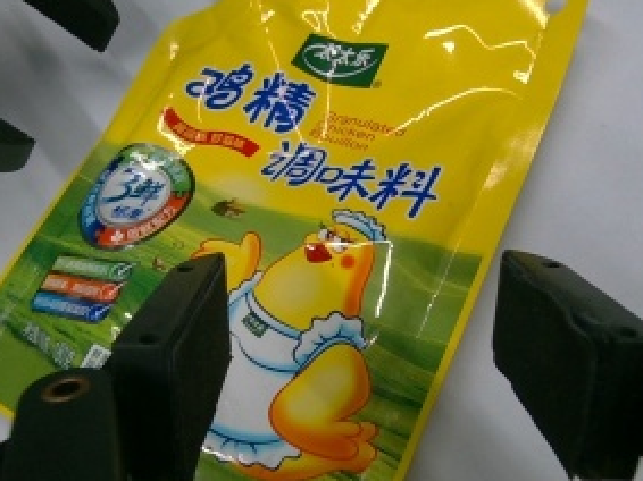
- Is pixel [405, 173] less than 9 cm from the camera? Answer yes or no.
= no
